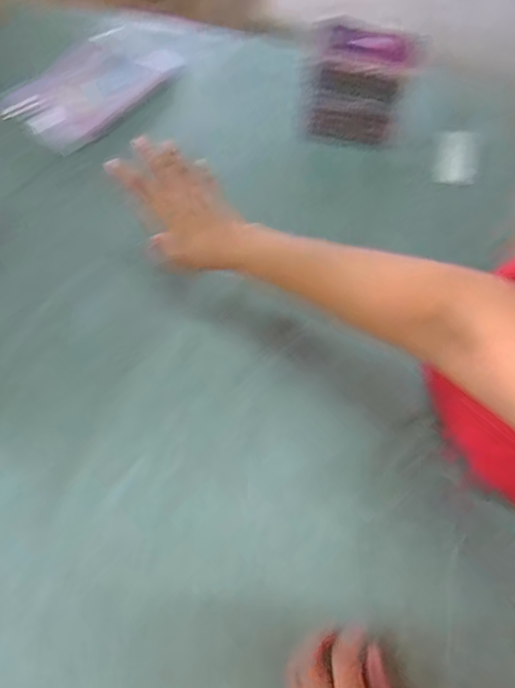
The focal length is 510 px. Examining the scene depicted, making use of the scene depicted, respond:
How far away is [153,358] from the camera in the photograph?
0.539m

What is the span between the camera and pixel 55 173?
0.635 meters

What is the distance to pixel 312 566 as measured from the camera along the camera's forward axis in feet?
1.494

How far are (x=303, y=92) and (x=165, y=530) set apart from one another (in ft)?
1.927

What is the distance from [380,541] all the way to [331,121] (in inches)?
21.46

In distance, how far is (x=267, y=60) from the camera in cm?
70.7

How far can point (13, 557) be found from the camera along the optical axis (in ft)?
1.473

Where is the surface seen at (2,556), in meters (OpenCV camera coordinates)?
(-0.226, 0.189, 0.449)

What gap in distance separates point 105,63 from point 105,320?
47.4 cm

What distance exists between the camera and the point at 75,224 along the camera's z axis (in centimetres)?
61.3

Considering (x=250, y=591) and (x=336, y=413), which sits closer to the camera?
(x=250, y=591)

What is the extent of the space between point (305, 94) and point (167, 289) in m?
0.352

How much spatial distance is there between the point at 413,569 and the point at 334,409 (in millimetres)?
157

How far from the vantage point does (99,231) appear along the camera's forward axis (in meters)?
0.611

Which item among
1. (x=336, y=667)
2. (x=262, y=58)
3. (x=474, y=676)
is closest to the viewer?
(x=336, y=667)

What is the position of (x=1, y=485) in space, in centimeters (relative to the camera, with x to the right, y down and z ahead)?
(-24.7, 13.6, 48.8)

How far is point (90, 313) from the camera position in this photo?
1.923ft

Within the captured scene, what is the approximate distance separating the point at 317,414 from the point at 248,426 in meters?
0.067

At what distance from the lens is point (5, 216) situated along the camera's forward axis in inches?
23.96

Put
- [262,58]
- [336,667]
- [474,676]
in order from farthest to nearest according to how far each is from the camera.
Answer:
[262,58] → [474,676] → [336,667]

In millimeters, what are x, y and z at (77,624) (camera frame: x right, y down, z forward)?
(-150, 234, 422)

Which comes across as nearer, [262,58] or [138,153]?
[138,153]
